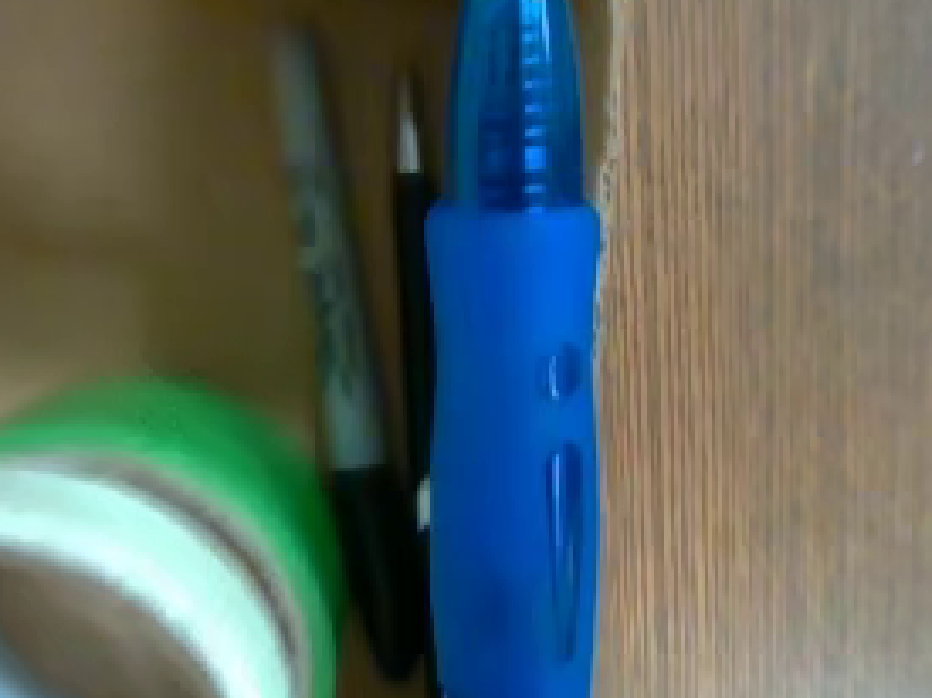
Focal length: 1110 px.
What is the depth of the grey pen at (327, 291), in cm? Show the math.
Actual size ≈ 13.4 cm
Edge pixels: (279, 41), (403, 676)
Size in the image = √((403 − 279)² + (676 − 41)²) = 647 px
Distance = focal length × actual size ÷ size in the image = 1110 × 13.4 ÷ 647 = 23.0 cm
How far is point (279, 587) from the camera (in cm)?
19.9
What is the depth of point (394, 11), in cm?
21.5
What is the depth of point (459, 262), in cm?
8.5
